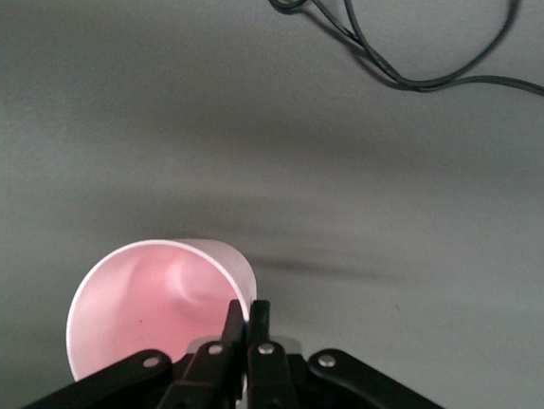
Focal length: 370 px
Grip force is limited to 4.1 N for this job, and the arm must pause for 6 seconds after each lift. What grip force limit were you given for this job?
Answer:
The grip force limit is 4.1 N.
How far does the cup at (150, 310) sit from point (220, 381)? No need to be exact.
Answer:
10 cm
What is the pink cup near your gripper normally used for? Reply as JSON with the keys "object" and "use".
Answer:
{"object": "pink cup", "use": "holding drinks"}
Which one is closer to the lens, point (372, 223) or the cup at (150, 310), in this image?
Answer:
The cup at (150, 310)
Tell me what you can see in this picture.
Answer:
A pink cup sits at your black gripper's fingers over a plain grey surface, with a dark cable looping across the top right.
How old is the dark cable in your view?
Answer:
Can't tell from the photo.
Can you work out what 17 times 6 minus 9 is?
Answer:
It's 93.
